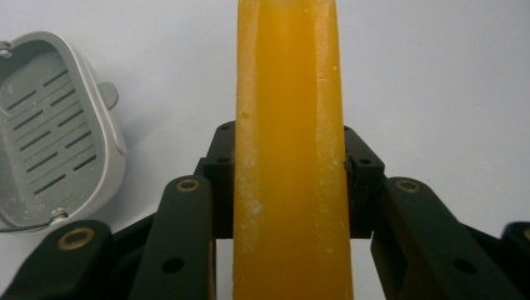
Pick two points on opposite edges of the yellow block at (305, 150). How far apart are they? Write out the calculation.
Physical size ≈ 3.2 cm
Edges: (235, 150), (344, 150)
Size in the image = 344 - 235 = 109 px
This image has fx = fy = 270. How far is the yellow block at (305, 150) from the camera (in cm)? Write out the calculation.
Depth = focal length × physical size / size in the image = 270 × 3.2 / 109 = 7.9 cm
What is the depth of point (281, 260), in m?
0.073
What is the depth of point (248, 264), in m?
0.073
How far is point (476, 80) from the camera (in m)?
0.246
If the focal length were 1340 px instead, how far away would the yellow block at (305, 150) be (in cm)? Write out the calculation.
Depth = focal length × physical size / size in the image = 1340 × 3.2 / 109 = 39.3 cm
